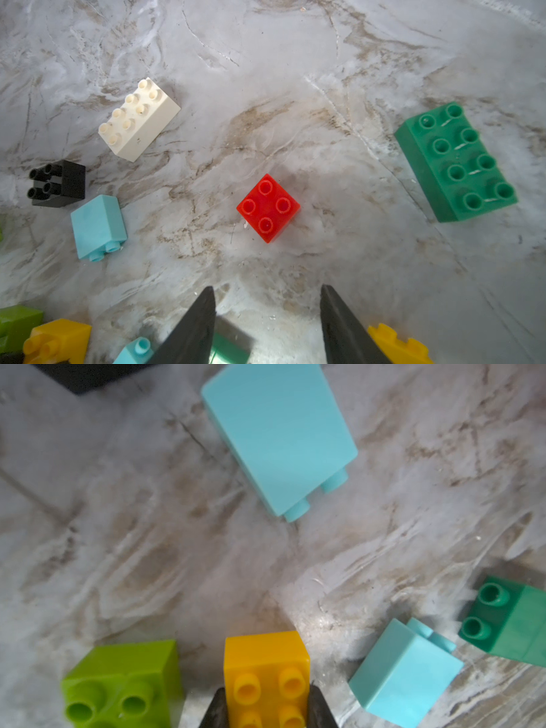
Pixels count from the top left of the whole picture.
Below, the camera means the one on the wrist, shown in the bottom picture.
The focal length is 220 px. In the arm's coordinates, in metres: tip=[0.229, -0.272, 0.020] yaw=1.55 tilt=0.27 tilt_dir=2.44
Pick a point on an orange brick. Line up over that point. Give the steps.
Orange brick: pixel (266, 686)
Spot straight below the gripper: (269, 698)
Offset right in the picture ≈ -0.002 m
Offset up in the picture ≈ 0.014 m
Picture right, in the arm's axes = (cos(yaw), sin(yaw)) = (cos(1.55), sin(1.55)) = (0.021, 1.000)
Picture up, in the arm's axes = (-sin(yaw), cos(yaw)) = (-1.000, 0.021)
Move = offset right × picture right + offset up × picture up = -0.002 × (0.021, 1.000) + 0.014 × (-1.000, 0.021) = (-0.014, -0.002) m
Target = tip + move = (0.229, -0.272) + (-0.014, -0.002) = (0.215, -0.274) m
Length of the move = √((-0.014)² + (-0.002)²) = 0.014 m
Lined up already (within 0.02 m)? 0.014 < 0.02, so yes
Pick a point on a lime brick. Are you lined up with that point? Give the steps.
Lime brick: pixel (121, 699)
Spot straight below the gripper: (269, 698)
Offset right in the picture ≈ -0.049 m
Offset up in the picture ≈ 0.019 m
Picture right, in the arm's axes = (cos(yaw), sin(yaw)) = (cos(1.55), sin(1.55)) = (0.021, 1.000)
Picture up, in the arm's axes = (-sin(yaw), cos(yaw)) = (-1.000, 0.021)
Move = offset right × picture right + offset up × picture up = -0.049 × (0.021, 1.000) + 0.019 × (-1.000, 0.021) = (-0.020, -0.049) m
Target = tip + move = (0.229, -0.272) + (-0.020, -0.049) = (0.209, -0.321) m
Length of the move = √((-0.020)² + (-0.049)²) = 0.053 m
Lined up (within 0.02 m)? 0.053 ≥ 0.02, so no
